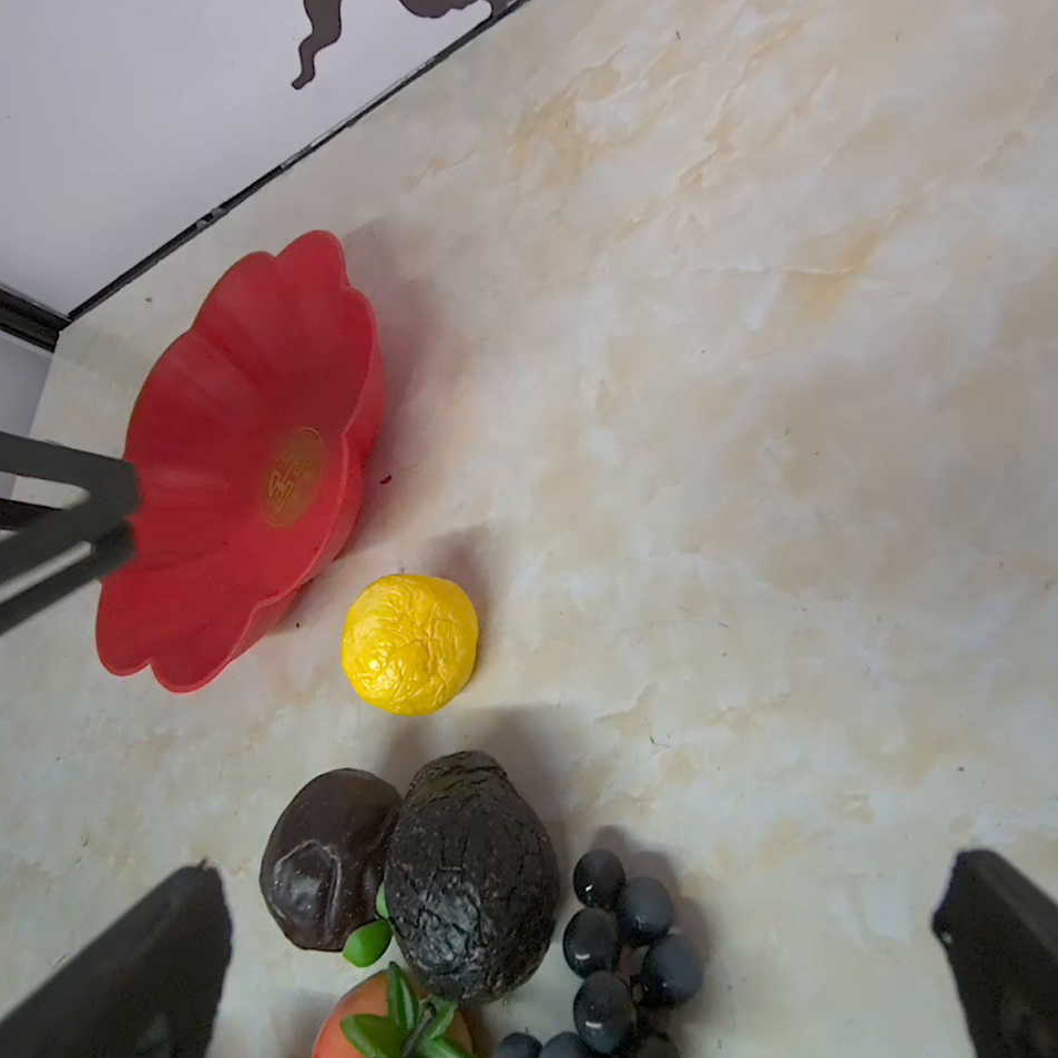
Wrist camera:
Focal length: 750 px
would the dark avocado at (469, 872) travel farther from the camera or closer to it on its way to the red flower-shaped fruit bowl at (262, 396)?
farther
Going by the photo, to move the dark avocado to where the red flower-shaped fruit bowl at (262, 396) is, would you go right or left?
left
From the red flower-shaped fruit bowl at (262, 396), is the dark avocado down or up in the frame?
down
Robot gripper fingers open to 14 centimeters: is the dark avocado too wide to fit between them? Answer yes or no.
No.
